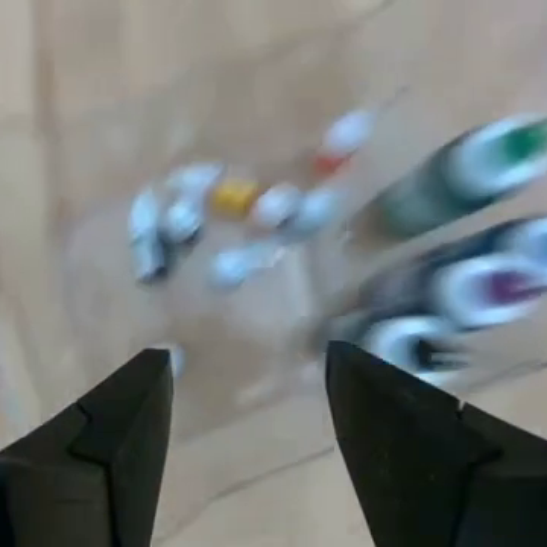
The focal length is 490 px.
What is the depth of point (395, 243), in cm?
29.0
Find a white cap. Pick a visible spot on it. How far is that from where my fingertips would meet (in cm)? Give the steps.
Where the fingertips would meet: at (251, 359), depth ~ 10.9 cm
White cap: at (280, 202), depth ~ 29.3 cm
Forward = object depth - fingertip depth = 29.3 - 10.9 = 18.4 cm
Right of the fingertips ~ 3.5 cm
Down from the fingertips ~ -6.2 cm
Distance = sqrt(forward**2 + right**2 + down**2) = sqrt(18.4**2 + 3.5**2 + (-6.2)**2) = 19.7 cm
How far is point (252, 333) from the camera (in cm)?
28.4
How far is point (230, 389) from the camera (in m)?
0.28
